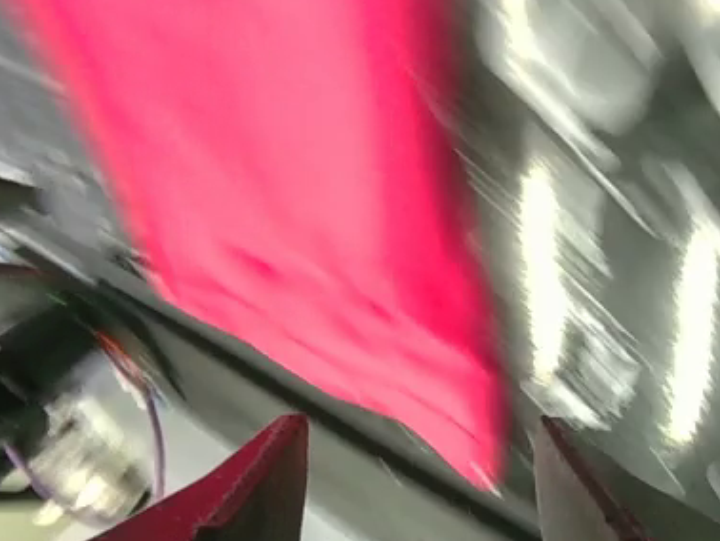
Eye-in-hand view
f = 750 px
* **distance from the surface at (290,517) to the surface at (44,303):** 47 centimeters
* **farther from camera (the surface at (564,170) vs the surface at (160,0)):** The surface at (160,0)
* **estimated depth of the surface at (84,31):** 26 centimeters
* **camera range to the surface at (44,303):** 55 centimeters
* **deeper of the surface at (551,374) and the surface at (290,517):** The surface at (551,374)
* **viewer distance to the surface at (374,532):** 44 centimeters
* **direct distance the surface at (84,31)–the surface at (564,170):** 19 centimeters
